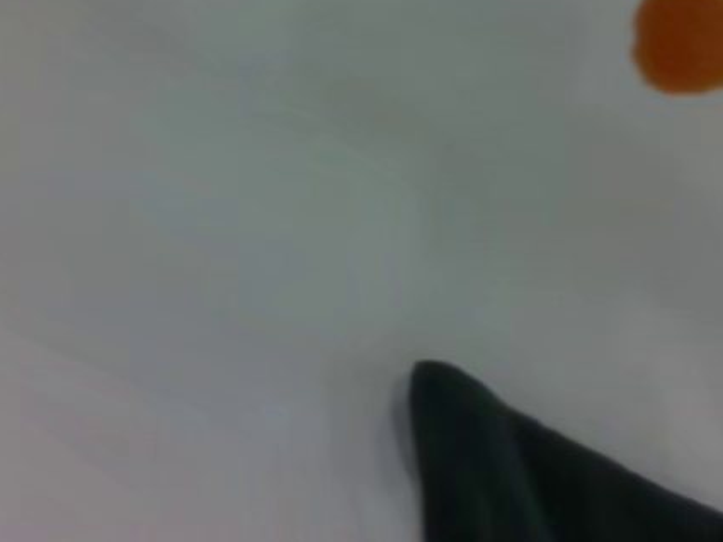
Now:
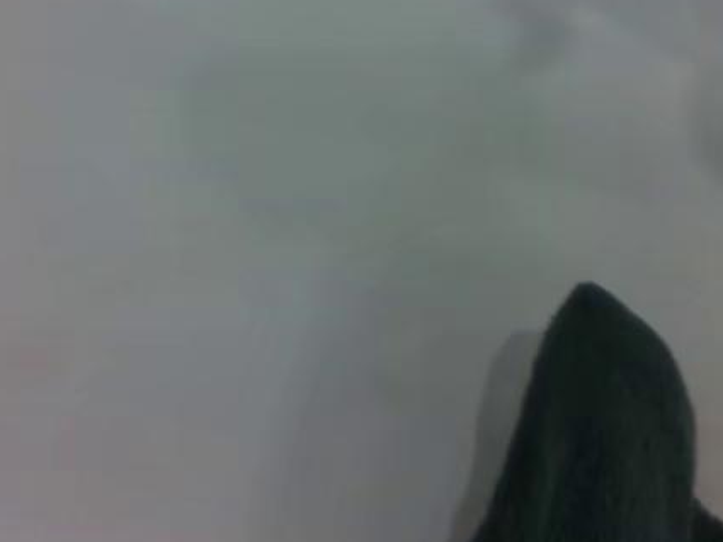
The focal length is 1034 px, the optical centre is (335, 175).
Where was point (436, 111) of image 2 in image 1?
out of view
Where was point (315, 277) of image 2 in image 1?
out of view
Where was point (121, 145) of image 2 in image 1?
out of view
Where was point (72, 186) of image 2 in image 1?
out of view
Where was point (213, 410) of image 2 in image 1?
out of view
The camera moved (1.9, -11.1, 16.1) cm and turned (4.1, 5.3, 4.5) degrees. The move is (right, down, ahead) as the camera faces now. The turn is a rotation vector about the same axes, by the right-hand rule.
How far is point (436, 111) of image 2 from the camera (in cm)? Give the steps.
Match in image 1: out of view, so can't triangulate
Depth by eye ≈ 30.3 cm
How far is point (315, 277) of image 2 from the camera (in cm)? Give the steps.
Match in image 1: out of view, so can't triangulate
Depth by eye ≈ 26.9 cm
